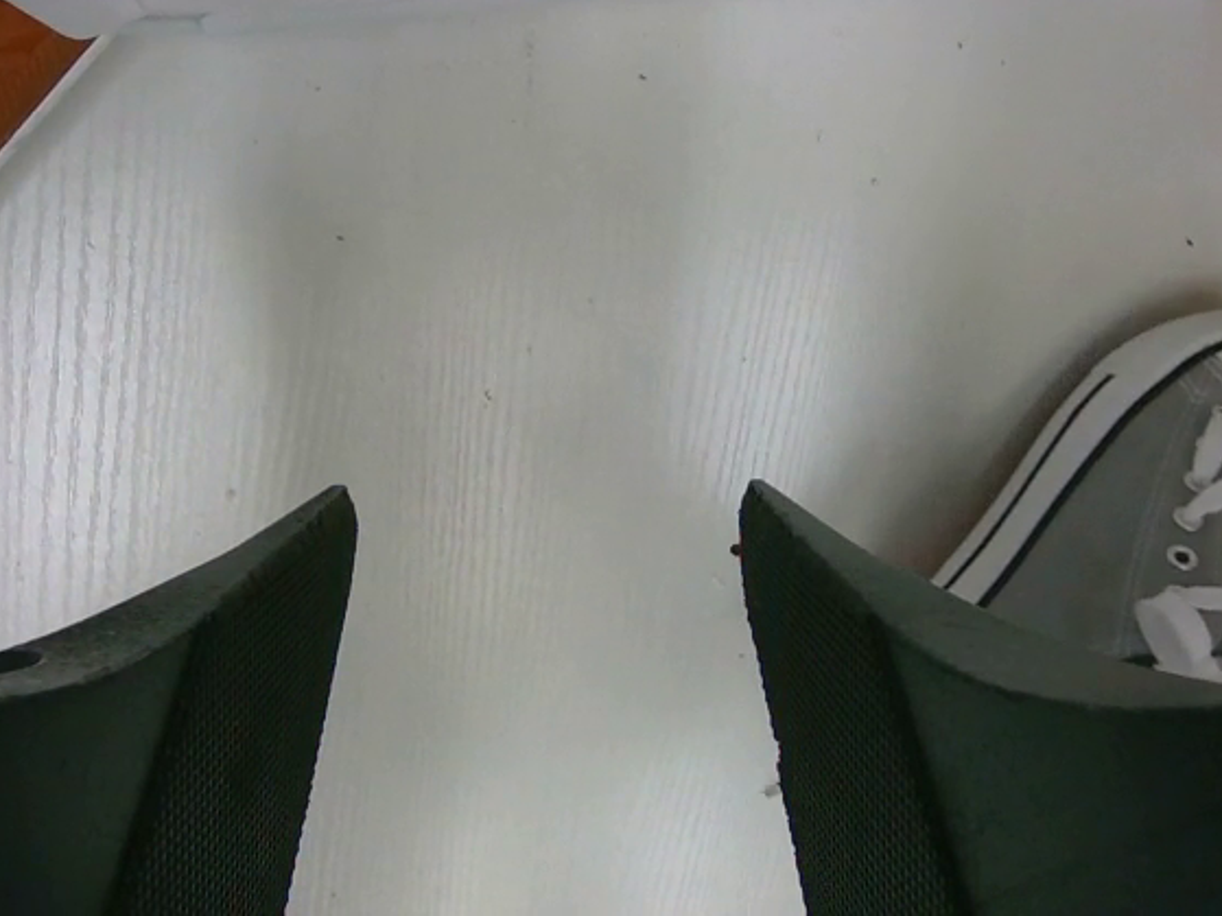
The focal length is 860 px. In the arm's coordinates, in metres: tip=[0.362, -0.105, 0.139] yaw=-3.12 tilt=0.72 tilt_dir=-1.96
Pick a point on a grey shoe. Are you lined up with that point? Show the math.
Grey shoe: at (1102, 545)
Going straight down, the gripper lands at: (407, 368)
Gap right in the image ≈ 0.244 m
Gap up in the image ≈ -0.075 m
Image right, in the arm's axes = (cos(yaw), sin(yaw)) = (cos(-3.12), sin(-3.12)) = (-1.000, -0.022)
Image up, in the arm's axes = (-sin(yaw), cos(yaw)) = (0.022, -1.000)
Move = gap right × image right + gap up × image up = 0.244 × (-1.000, -0.022) + (-0.075) × (0.022, -1.000) = (-0.246, 0.070) m
Target = tip + move = (0.362, -0.105) + (-0.246, 0.070) = (0.116, -0.035) m
Length of the move = √((-0.246)² + 0.070²) = 0.256 m
Lined up (within 0.02 m)? 0.256 ≥ 0.02, so no
